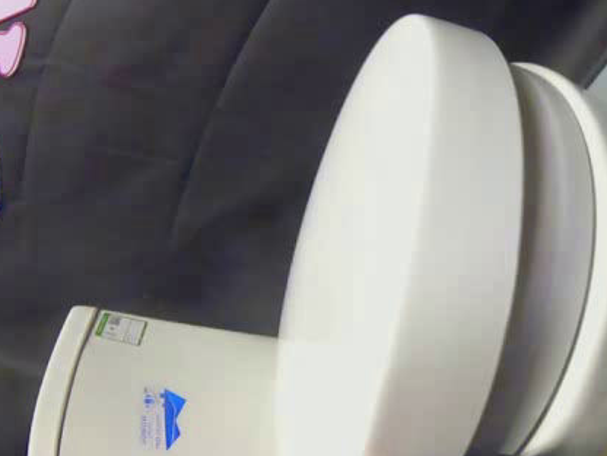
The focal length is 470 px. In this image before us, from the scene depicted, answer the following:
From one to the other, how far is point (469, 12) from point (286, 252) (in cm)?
72.8

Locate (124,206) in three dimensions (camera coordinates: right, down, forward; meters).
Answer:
(-0.407, -0.060, 0.983)

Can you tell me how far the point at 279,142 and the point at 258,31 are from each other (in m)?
0.267

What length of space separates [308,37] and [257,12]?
119 mm

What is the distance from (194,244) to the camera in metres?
1.068

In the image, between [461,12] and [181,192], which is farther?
[181,192]

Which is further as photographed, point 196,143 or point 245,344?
point 196,143

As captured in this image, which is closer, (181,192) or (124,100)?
(124,100)

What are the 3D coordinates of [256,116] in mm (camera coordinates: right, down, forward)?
(-109, -250, 918)

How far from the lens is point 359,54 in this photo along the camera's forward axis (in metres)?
0.868

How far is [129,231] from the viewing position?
1.018 m

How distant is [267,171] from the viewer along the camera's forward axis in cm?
99.5

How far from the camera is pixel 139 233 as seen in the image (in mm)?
1026

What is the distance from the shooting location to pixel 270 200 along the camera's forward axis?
40.83 inches

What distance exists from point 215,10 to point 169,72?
0.151 meters

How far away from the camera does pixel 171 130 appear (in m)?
0.906

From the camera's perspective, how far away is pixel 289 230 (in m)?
1.087
